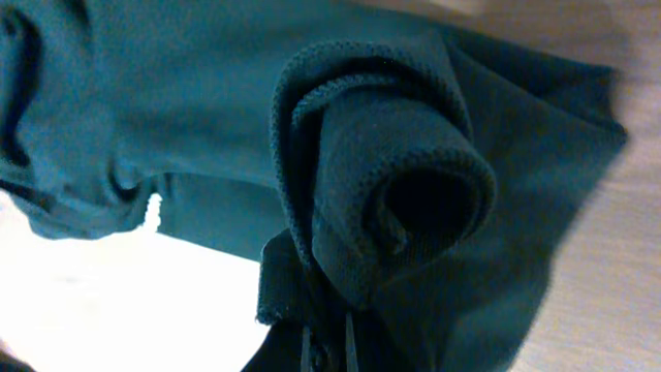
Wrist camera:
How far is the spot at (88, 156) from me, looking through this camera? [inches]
Approximately 8.2 inches.

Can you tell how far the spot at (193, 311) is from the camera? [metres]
The spot at (193, 311) sits about 0.295 metres away.

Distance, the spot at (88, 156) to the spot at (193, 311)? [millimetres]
Close to 159 millimetres.

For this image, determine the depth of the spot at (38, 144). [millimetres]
About 214 millimetres.

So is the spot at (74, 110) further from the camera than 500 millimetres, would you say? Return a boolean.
False

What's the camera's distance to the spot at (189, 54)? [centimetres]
Roughly 18.6 centimetres.

